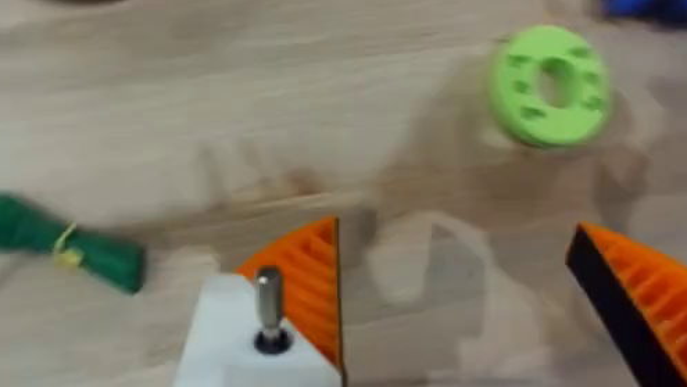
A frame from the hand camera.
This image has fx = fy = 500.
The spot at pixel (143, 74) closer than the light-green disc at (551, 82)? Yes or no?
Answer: yes
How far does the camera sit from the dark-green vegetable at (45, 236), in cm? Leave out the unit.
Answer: 28.7
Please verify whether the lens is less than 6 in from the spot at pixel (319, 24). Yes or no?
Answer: no
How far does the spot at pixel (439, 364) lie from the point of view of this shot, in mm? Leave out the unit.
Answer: 347
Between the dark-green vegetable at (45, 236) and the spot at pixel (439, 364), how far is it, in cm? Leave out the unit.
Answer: 26.2
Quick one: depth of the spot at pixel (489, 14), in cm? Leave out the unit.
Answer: 39.6
